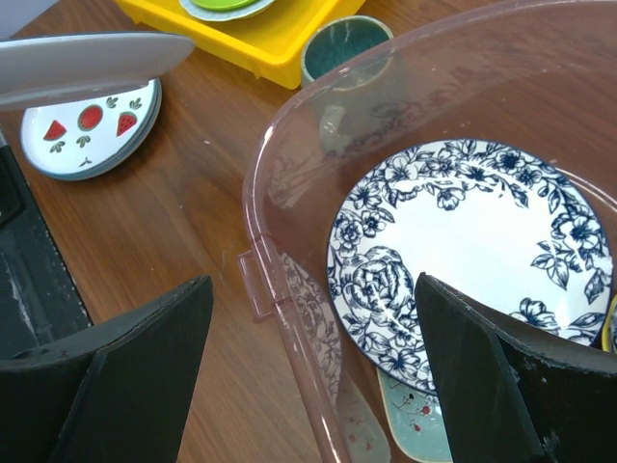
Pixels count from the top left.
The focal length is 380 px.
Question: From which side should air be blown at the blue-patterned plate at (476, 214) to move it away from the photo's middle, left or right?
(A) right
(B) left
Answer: B

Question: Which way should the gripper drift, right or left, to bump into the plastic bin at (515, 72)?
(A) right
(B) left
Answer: A

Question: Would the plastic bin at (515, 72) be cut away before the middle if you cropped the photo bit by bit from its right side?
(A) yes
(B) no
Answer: A

